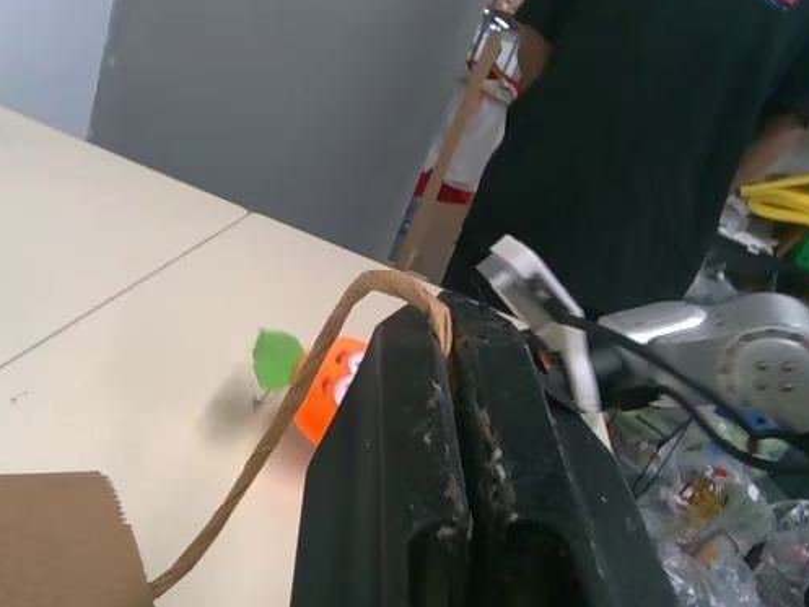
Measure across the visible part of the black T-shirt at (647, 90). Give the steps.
Real size ≈ 40.5 cm
Endpoints: (521, 39), (785, 147)
Size in the image = sqrt((785 - 521)^2 + (147 - 39)^2) = 285 px
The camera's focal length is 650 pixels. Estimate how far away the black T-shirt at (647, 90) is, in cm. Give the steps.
Distance from the camera = focal length * real size / size in the image = 650 * 40.5 / 285 = 92.4 cm
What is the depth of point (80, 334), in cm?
39.3
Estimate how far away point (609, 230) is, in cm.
90.3
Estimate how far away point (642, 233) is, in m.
0.905
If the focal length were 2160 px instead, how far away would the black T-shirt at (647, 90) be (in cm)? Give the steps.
Distance from the camera = focal length * real size / size in the image = 2160 * 40.5 / 285 = 306.9 cm
